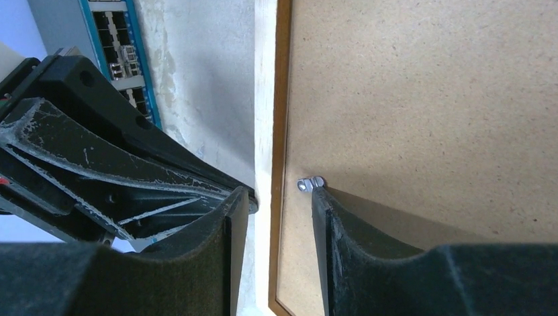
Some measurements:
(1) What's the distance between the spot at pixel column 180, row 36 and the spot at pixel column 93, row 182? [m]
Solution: Around 0.130 m.
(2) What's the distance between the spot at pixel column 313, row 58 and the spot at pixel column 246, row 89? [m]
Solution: Around 0.069 m.
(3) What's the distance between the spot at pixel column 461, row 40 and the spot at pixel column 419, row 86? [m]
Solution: Around 0.018 m.
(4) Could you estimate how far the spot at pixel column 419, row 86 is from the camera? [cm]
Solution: Around 10.0 cm.
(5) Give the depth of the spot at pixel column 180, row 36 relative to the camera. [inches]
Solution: Around 8.8 in.
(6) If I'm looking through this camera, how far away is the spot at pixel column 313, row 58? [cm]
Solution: Around 12.5 cm.
